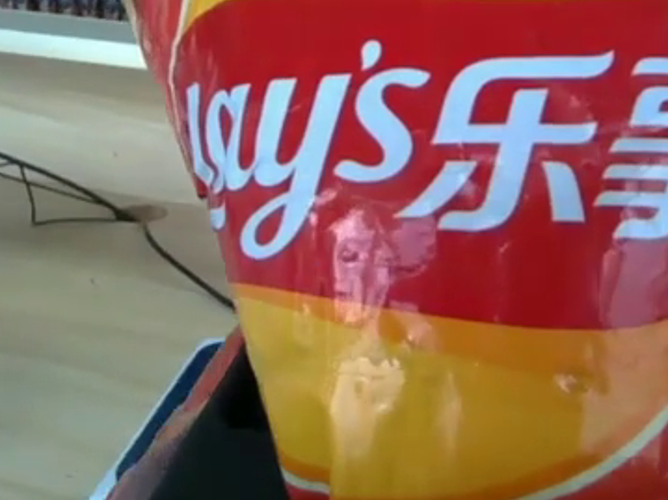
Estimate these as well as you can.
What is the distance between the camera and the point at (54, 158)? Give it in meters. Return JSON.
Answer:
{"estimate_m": 0.618}
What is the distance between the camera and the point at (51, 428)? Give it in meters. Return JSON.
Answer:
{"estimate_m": 0.327}
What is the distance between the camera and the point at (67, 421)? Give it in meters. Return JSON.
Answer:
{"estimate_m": 0.330}
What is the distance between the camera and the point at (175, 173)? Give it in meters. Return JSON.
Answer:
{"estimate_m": 0.574}
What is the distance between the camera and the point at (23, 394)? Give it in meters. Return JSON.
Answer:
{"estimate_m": 0.350}
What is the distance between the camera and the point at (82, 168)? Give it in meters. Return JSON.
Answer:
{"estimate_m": 0.612}
